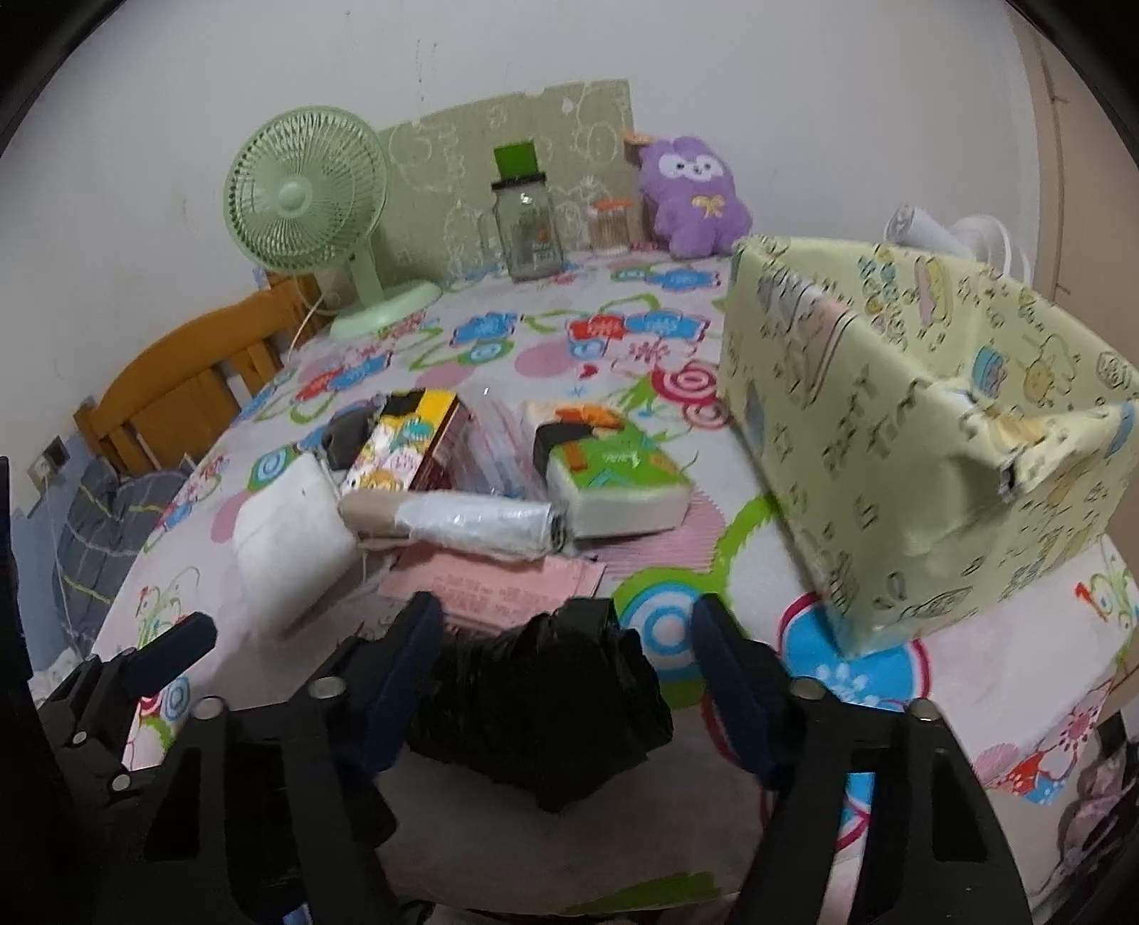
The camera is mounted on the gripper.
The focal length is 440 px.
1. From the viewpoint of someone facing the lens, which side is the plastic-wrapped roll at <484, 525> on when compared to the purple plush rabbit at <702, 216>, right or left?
Right.
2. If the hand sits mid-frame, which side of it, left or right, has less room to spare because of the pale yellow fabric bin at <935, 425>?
Right.
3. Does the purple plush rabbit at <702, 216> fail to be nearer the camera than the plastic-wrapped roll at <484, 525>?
Yes.
